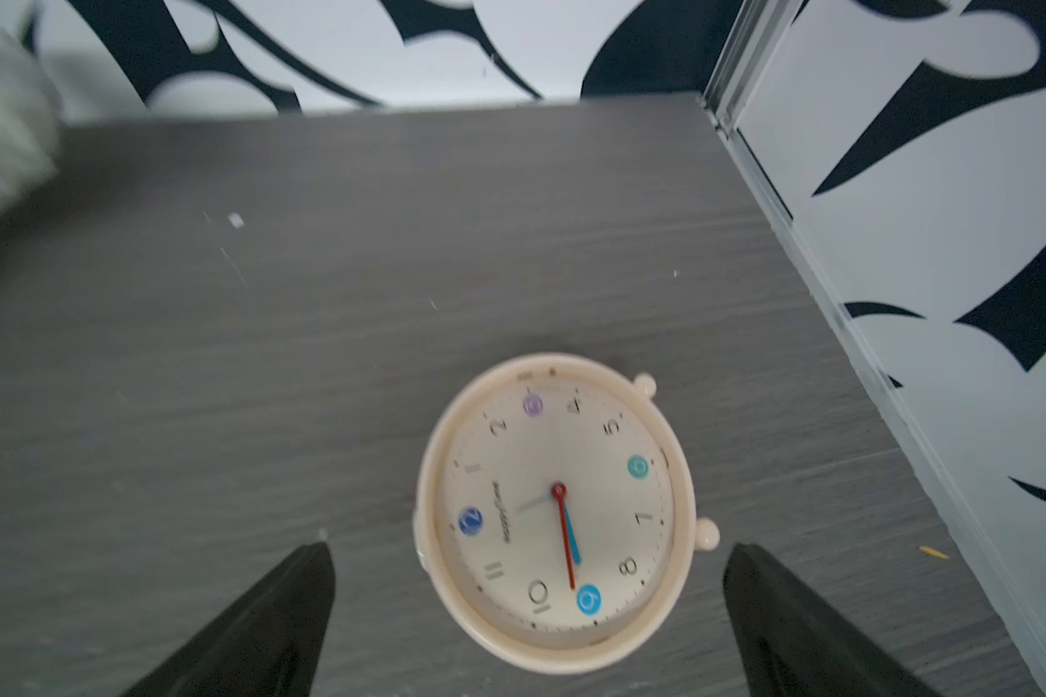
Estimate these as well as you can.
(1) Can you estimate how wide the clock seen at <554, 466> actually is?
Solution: 12.0 centimeters
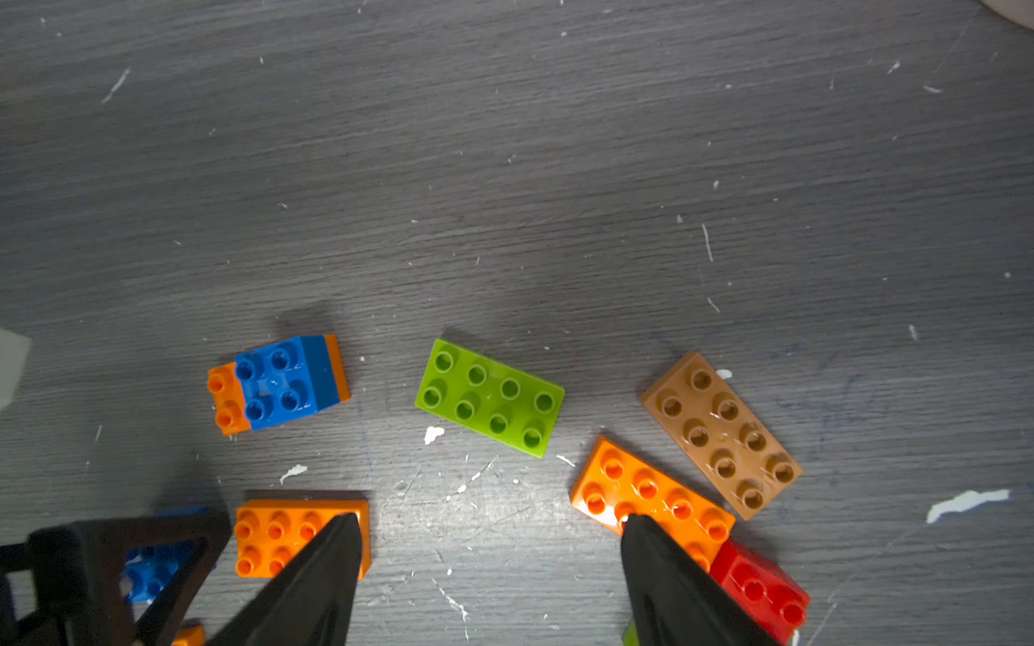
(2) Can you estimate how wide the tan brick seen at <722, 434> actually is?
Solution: 3.2 centimeters
